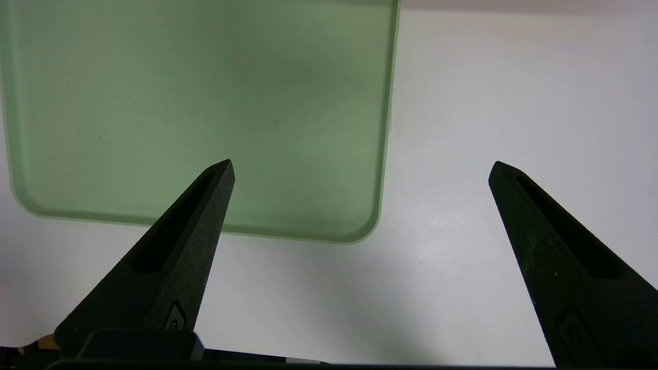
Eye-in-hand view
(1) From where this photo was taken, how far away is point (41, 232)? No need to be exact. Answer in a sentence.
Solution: The camera sees point (41, 232) at a depth of 14 inches.
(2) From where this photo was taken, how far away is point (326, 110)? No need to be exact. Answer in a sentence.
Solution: The camera sees point (326, 110) at a depth of 13 inches.
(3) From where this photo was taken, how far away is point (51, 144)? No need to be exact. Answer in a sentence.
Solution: The camera sees point (51, 144) at a depth of 14 inches.
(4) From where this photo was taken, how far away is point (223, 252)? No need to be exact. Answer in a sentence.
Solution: The camera sees point (223, 252) at a depth of 14 inches.
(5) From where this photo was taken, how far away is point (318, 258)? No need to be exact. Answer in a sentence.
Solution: The camera sees point (318, 258) at a depth of 14 inches.
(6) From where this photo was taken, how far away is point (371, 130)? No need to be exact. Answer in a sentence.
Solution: The camera sees point (371, 130) at a depth of 13 inches.
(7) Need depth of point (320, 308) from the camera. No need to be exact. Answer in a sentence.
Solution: Along the camera's viewing axis, point (320, 308) is 14 inches out.
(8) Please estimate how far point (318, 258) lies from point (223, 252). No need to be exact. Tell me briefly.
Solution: Straight-line distance, point (318, 258) to point (223, 252): 4 inches.
